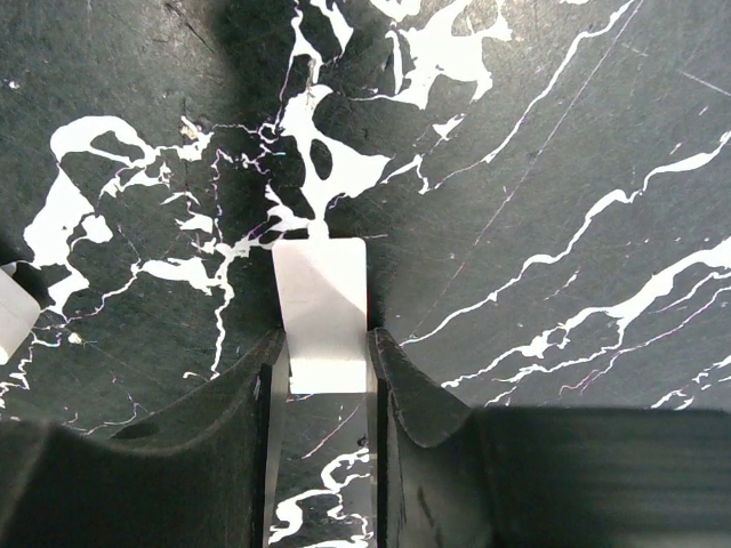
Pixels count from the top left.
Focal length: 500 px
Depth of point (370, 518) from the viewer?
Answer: 0.231 meters.
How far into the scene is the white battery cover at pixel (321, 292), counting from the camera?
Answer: 0.136 meters.
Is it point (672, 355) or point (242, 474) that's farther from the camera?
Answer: Point (672, 355).
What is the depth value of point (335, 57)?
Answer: 0.099 meters.
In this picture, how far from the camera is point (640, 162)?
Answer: 0.119 meters.
